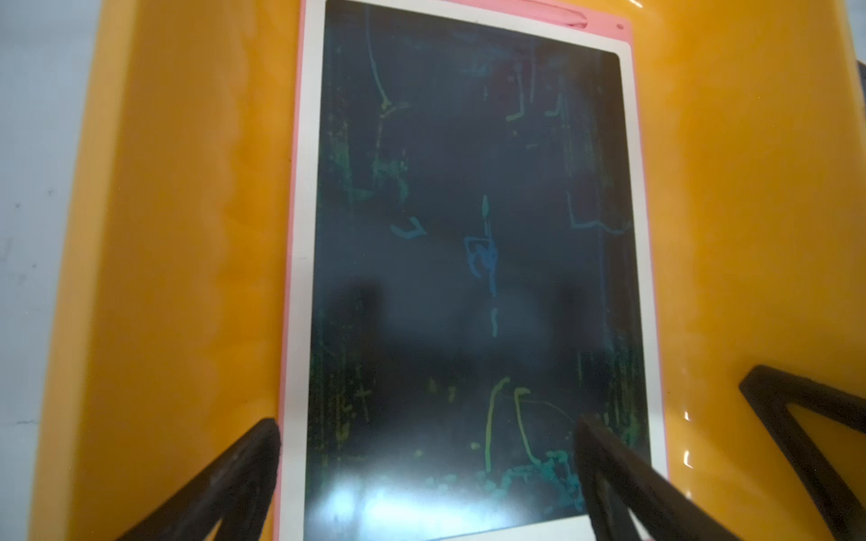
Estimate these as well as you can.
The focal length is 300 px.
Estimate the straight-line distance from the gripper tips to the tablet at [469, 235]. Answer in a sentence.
I'd put it at 82 mm.
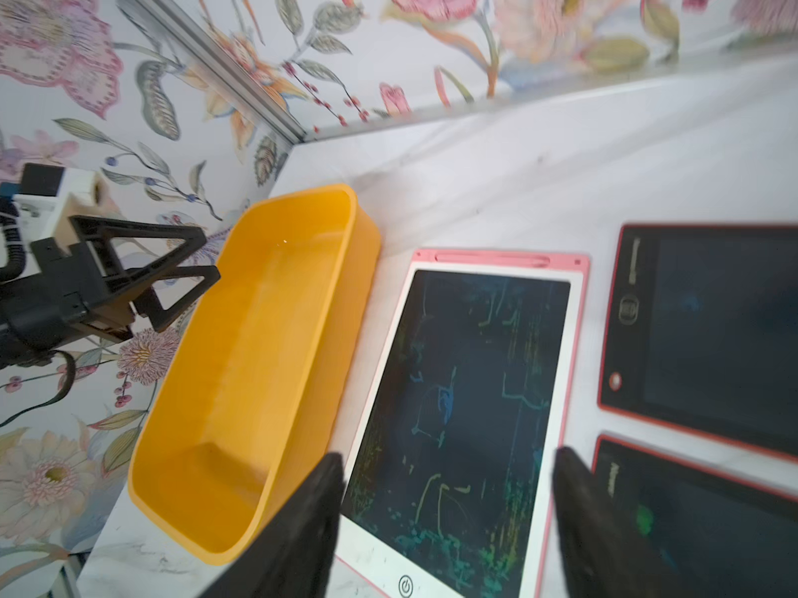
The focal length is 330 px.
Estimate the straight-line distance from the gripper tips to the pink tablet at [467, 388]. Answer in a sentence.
I'd put it at 198 mm.
